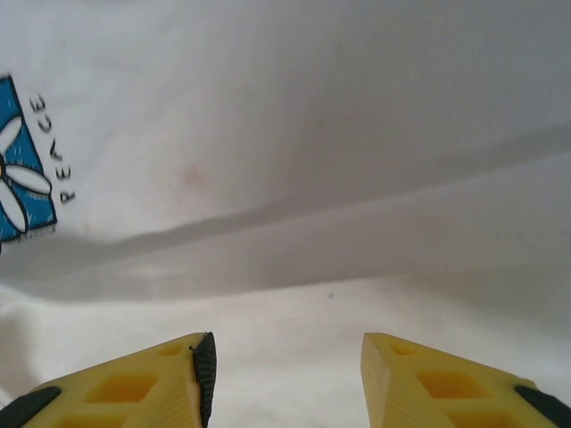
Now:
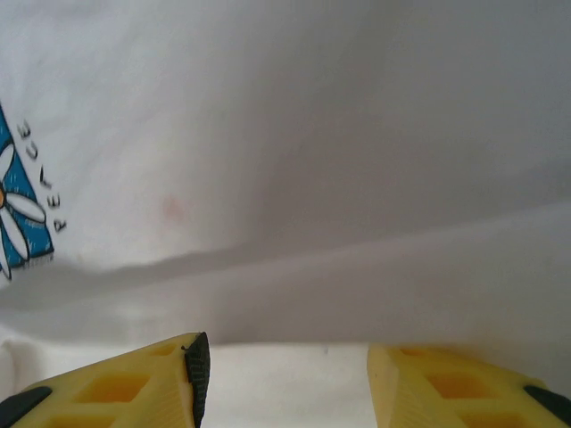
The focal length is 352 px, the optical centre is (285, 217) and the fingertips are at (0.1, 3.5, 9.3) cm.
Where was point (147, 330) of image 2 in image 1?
[160, 290]
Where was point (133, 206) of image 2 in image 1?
[152, 176]
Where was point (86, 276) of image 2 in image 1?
[94, 245]
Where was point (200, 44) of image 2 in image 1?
[232, 35]
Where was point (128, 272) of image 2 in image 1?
[141, 239]
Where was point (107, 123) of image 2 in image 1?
[132, 100]
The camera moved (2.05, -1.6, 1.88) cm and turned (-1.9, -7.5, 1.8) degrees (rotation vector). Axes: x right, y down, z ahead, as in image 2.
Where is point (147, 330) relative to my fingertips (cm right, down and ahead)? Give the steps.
Same point in image 1: (160, 290)
Lens distortion: small
With the camera's turn undone = (160, 290) rotated by (1.9, 7.5, -1.8) degrees = (213, 279)
Shift in x = 213 − 147 = 66 px
Pixels from centre = 213 − 285 = -72 px
Depth = (focal length × move right − pixels from centre × move ahead) / shift = (352 × 2.05 − (-72) × 1.88) / 66 = (721.6 − (-135.36)) / 66 = 856.96 / 66 = 13.0 cm
Right of the camera = (x − centre x) × depth / focal length = (147 − 285) × 13.0 / 352 = -5.1 cm
Down from the camera = (y − centre y) × depth / focal length = (330 − 217) × 13.0 / 352 = 4.2 cm
Offset = (right, down, depth) − fingertips = (-5.1, 4.2, 13.0) − (0.1, 3.5, 9.3) = (-5.2, 0.7, 3.7) cm
Between the fingers? no
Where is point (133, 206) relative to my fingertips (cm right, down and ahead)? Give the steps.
Same point in image 1: (152, 176)
Lens distortion: small
With the camera's turn undone = (152, 176) rotated by (1.9, 7.5, -1.8) degrees = (201, 169)
Shift in x = 201 − 133 = 68 px
Pixels from centre = 201 − 285 = -84 px
Depth = (focal length × move right − pixels from centre × move ahead) / shift = (352 × 2.05 − (-84) × 1.88) / 68 = (721.6 − (-157.92)) / 68 = 879.52 / 68 = 12.9 cm
Right of the camera = (x − centre x) × depth / focal length = (133 − 285) × 12.9 / 352 = -5.6 cm
Down from the camera = (y − centre y) × depth / focal length = (206 − 217) × 12.9 / 352 = -0.4 cm
Offset = (right, down, depth) − fingertips = (-5.6, -0.4, 12.9) − (0.1, 3.5, 9.3) = (-5.7, -3.9, 3.6) cm
Between the fingers? no
